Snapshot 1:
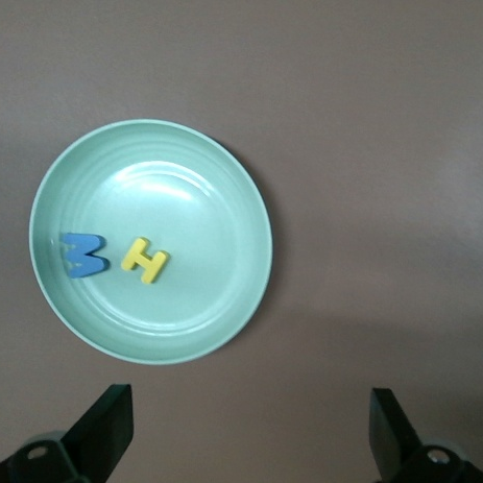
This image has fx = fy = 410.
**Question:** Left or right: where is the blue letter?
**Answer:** Left.

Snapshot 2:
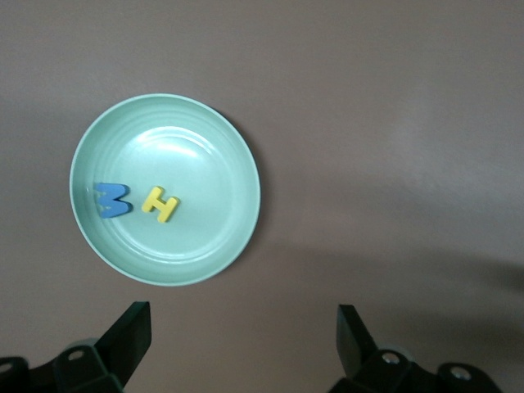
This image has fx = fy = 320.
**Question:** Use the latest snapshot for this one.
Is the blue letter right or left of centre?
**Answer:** Left.

